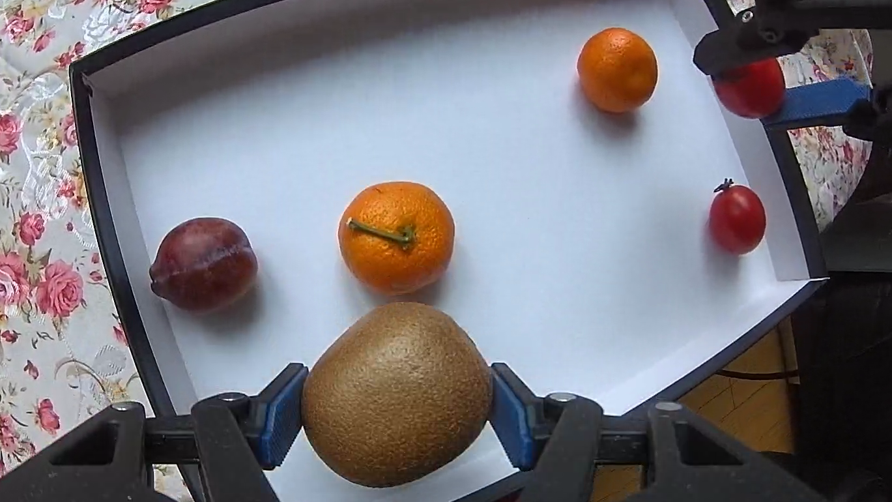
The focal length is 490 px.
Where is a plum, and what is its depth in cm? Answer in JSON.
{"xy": [206, 263], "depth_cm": 16.4}
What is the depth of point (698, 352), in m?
0.208
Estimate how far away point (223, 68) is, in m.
0.196
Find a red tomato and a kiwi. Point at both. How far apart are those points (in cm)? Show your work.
Red tomato: at (734, 222), depth ≈ 20.6 cm
Kiwi: at (397, 396), depth ≈ 11.8 cm
Difference in the image plane ≈ 17.9 cm
Depth difference = 20.6 - 11.8 = 8.8 cm
Total distance = sqrt(difference in the image plane^2 + depth difference^2) = sqrt(17.9^2 + 8.8^2) = 19.9 cm
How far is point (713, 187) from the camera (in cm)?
23.2
